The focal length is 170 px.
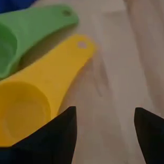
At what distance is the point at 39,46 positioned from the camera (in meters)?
0.188

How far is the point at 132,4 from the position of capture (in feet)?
0.693

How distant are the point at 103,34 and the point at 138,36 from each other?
0.136ft

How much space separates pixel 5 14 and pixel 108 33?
0.107 m

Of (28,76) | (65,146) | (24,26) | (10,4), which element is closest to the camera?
(65,146)

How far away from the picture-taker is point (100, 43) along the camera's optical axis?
195 mm

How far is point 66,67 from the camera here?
156mm

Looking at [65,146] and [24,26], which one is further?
[24,26]

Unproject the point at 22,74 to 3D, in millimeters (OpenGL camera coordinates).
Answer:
(-49, 6, -146)

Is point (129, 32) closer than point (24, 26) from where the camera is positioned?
No

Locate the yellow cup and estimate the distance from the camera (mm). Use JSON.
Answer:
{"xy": [12, 114], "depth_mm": 152}

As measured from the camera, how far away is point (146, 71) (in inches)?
7.45

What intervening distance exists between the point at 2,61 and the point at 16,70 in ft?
0.048

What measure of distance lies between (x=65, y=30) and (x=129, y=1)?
0.089 metres

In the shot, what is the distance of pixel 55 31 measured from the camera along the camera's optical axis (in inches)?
6.90

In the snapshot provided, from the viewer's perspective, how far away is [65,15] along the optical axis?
185 mm

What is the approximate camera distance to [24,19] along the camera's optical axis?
6.66 inches

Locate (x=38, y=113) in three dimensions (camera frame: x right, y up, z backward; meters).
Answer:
(-0.037, -0.027, -0.151)
